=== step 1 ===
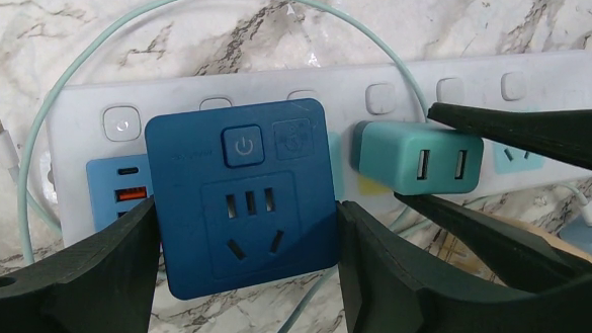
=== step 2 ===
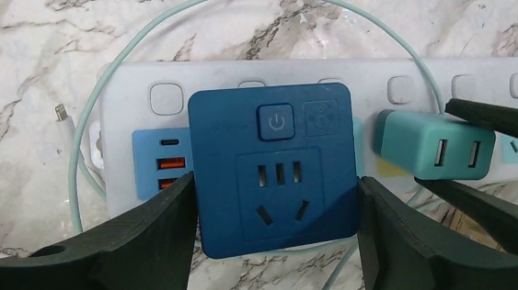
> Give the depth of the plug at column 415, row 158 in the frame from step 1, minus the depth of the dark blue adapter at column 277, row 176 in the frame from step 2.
2.6 cm.
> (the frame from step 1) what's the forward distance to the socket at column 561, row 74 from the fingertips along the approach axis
About 10.3 cm.
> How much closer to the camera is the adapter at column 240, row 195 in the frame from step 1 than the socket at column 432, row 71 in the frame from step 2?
8.5 cm.
